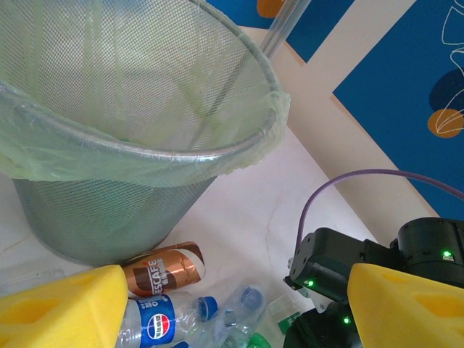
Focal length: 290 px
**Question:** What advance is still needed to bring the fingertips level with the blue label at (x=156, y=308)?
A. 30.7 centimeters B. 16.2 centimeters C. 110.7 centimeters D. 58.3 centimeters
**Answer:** B

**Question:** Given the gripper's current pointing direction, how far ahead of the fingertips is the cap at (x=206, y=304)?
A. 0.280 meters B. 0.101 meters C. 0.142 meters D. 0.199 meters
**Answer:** D

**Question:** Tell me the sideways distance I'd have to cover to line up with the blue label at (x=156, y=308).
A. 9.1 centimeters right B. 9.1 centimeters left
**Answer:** B

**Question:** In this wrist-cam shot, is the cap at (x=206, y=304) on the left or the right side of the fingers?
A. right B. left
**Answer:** B

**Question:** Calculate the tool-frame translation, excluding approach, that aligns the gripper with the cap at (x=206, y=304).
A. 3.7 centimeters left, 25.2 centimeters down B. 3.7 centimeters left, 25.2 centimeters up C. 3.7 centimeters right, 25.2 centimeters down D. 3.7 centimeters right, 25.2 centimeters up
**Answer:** A

